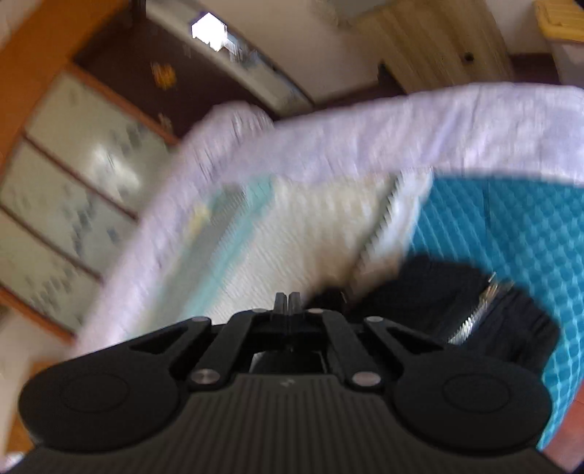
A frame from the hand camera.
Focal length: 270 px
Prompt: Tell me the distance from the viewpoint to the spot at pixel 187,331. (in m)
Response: ~0.078 metres

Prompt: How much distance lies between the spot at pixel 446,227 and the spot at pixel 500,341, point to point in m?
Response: ~0.104 metres

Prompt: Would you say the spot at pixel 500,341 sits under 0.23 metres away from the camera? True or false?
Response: true

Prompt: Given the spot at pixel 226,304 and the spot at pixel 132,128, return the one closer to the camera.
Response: the spot at pixel 226,304

